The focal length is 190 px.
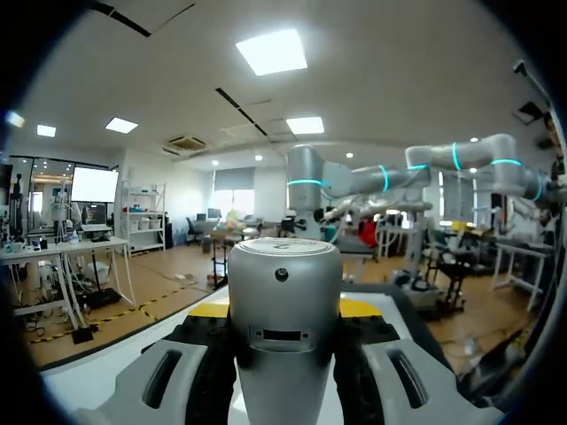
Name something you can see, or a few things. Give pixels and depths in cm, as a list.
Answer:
- probe (283, 328): 6.6 cm

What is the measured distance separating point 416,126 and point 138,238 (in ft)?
20.96

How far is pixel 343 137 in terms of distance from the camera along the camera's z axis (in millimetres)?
3505

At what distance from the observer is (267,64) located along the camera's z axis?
1.45 metres

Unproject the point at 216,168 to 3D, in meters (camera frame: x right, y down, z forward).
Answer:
(-2.195, -1.552, 5.351)

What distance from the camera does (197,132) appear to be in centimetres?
312.8

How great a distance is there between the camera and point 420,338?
292 mm

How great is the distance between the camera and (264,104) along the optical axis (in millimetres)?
2404

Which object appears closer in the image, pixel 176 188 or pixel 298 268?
pixel 298 268

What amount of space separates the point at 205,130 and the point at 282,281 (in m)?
3.85

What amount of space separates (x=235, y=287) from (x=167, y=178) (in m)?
5.62

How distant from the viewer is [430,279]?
208.2cm

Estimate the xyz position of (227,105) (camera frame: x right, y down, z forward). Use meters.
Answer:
(-0.908, -1.698, 2.338)

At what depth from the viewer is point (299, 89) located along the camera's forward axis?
6.624ft

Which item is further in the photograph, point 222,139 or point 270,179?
point 270,179

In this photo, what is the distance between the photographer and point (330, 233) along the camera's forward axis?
189.5cm

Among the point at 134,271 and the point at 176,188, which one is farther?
the point at 176,188

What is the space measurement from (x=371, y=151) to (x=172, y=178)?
17.402 feet
